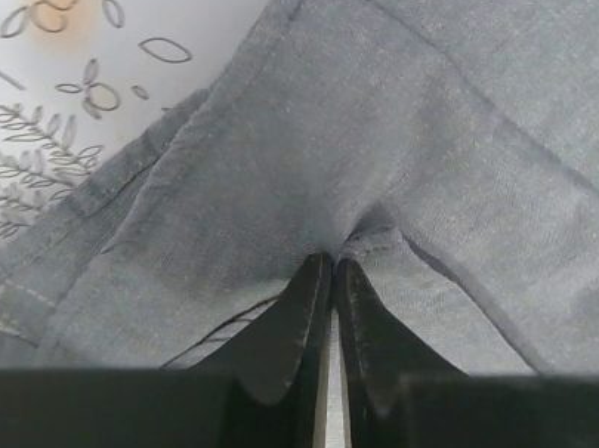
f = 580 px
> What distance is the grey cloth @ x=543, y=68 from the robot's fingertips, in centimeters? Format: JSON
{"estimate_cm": 7}
